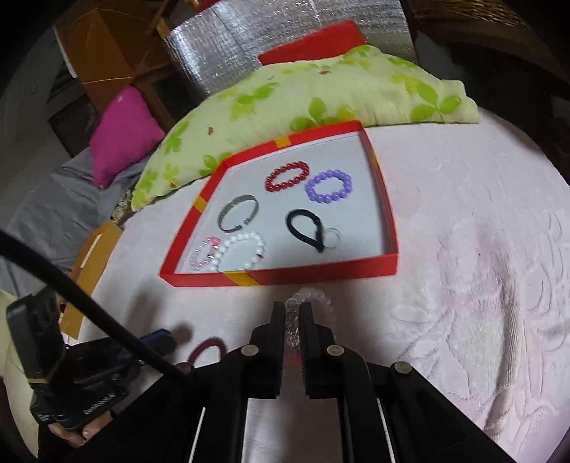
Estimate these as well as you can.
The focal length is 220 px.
pixel (447, 295) distance from lens: 13.9 cm
nearest pick (pixel (267, 165), pixel (364, 166)): Pixel (364, 166)
depth gap pixel (291, 131) vs pixel (218, 270): 10.5 cm
pixel (153, 273) range from camera: 30.6 cm
depth at pixel (219, 232): 28.6 cm
